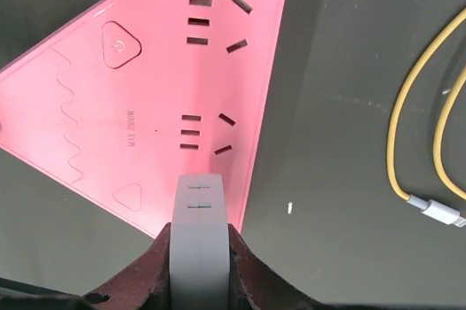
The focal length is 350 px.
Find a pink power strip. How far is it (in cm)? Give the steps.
Location: (143, 95)
Edges: (12, 63), (263, 109)
Apparent size = sqrt((263 - 12)^2 + (109 - 63)^2) = 255 px
Actual size: about 9.5 cm
Depth = focal length * actual size / apparent size = 350 * 9.5 / 255 = 13.0 cm
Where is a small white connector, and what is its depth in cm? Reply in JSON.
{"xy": [430, 208], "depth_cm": 17.2}
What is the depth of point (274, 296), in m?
0.07
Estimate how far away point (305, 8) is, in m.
0.14
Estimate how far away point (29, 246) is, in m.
0.24
